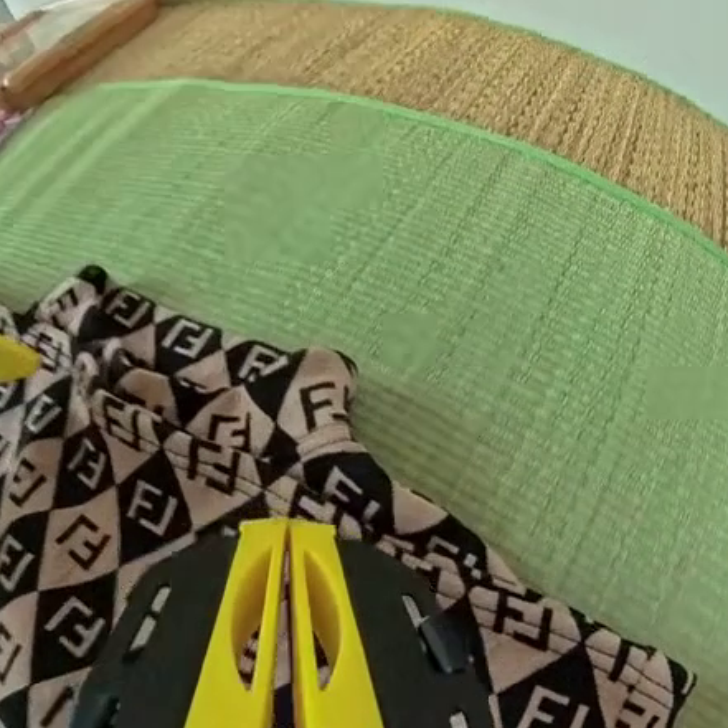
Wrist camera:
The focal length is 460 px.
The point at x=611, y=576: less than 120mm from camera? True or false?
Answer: false
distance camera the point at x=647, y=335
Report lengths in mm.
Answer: ~293mm
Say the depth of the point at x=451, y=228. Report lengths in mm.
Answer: ~335mm
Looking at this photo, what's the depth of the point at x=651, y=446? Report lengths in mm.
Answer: ~251mm
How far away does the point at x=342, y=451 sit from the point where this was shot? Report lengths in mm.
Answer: ~215mm
